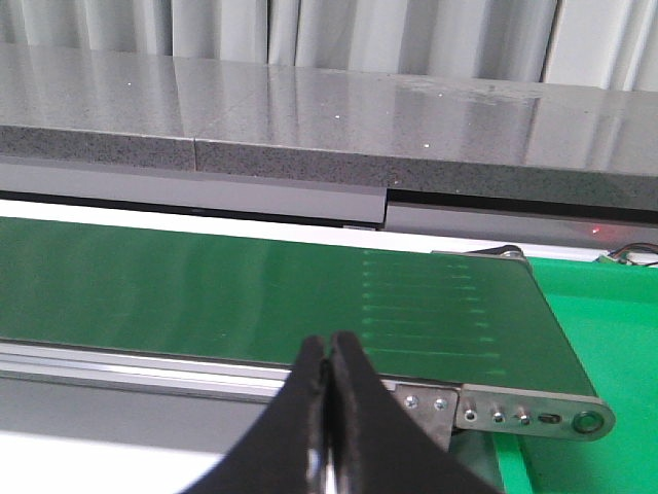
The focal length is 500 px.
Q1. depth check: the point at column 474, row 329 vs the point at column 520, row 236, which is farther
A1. The point at column 520, row 236.

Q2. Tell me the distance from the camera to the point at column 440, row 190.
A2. 22.5 inches.

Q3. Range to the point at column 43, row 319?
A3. 12.1 inches.

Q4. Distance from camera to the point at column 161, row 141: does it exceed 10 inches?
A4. Yes.

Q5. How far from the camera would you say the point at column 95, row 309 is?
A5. 12.5 inches.

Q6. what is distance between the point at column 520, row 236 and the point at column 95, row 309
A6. 18.6 inches.

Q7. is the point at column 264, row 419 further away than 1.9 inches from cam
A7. Yes.

